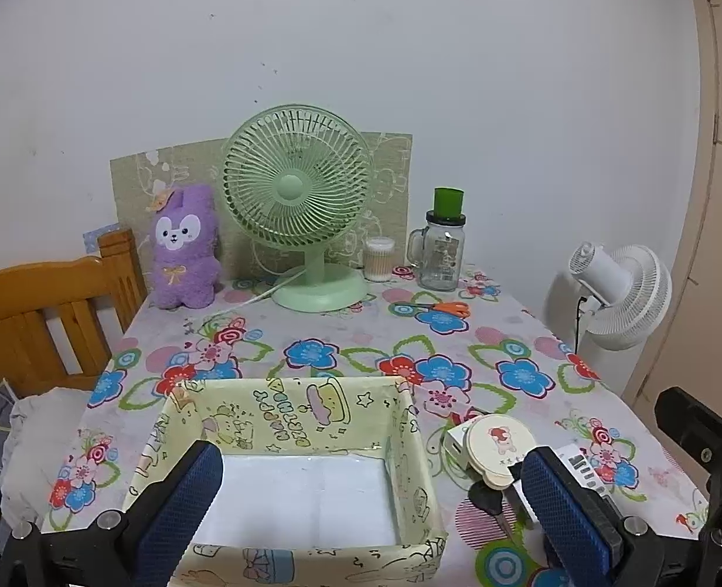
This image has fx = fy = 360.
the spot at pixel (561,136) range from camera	713 mm
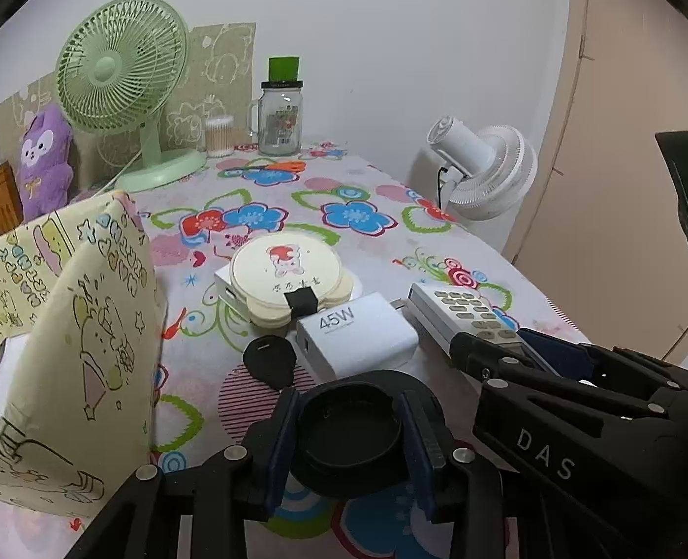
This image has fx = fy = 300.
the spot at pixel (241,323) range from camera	195 mm
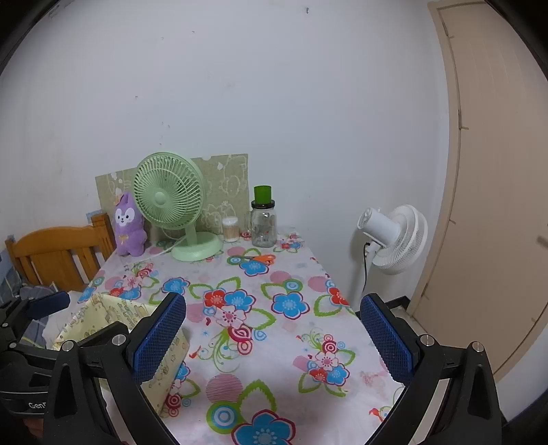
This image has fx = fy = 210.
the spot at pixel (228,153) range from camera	655 mm
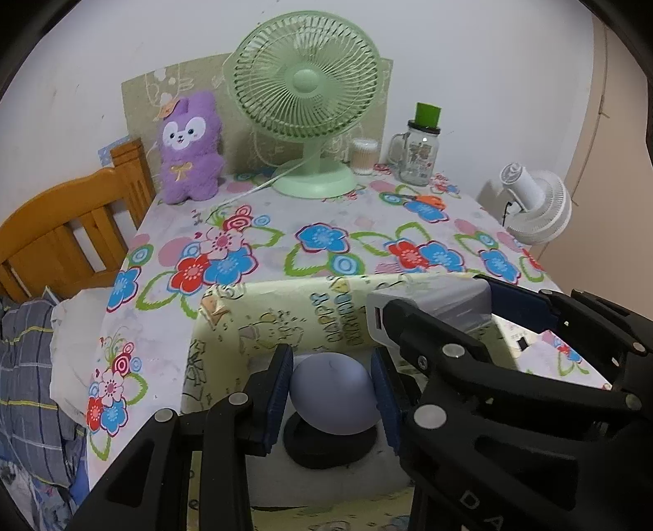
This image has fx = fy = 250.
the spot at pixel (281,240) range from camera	346 mm
